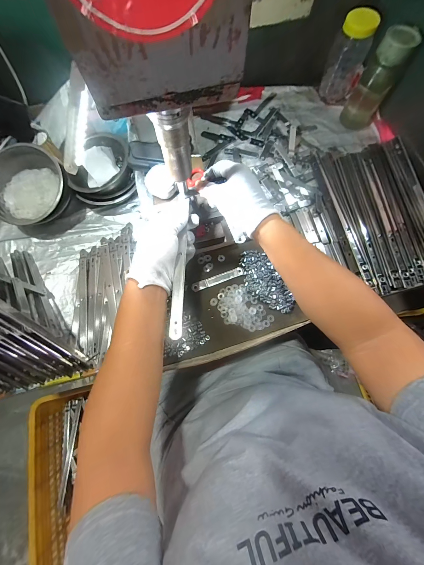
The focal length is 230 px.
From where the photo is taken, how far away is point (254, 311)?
1.336 feet

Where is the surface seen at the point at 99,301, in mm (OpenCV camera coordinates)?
(-233, 40, 475)

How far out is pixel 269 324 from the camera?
1.314 feet

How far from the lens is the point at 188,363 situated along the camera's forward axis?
0.379 metres

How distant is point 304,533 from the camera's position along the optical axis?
17.0 centimetres

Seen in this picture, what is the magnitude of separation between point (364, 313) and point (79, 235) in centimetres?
56.8

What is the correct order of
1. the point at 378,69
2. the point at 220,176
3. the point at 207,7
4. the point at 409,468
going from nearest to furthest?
1. the point at 207,7
2. the point at 409,468
3. the point at 220,176
4. the point at 378,69

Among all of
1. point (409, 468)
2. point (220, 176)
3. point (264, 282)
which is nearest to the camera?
point (409, 468)

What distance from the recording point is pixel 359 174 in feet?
1.792

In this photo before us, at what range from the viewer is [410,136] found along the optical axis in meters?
0.525

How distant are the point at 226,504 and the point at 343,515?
92 mm

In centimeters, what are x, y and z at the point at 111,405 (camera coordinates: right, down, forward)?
(-11.3, 13.9, 25.9)

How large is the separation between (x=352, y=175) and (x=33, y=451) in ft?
3.887

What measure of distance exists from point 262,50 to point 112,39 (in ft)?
1.963

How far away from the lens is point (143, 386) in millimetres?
278

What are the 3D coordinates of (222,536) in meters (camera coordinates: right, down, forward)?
(0.009, 0.199, 0.181)

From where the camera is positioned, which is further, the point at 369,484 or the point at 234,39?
the point at 369,484

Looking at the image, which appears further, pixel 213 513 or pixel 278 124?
pixel 278 124

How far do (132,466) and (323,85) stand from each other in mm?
899

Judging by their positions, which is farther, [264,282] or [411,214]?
[411,214]

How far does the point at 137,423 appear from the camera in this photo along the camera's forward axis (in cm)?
26.7

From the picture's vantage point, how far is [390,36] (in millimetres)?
450

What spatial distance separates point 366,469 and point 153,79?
34.4 centimetres
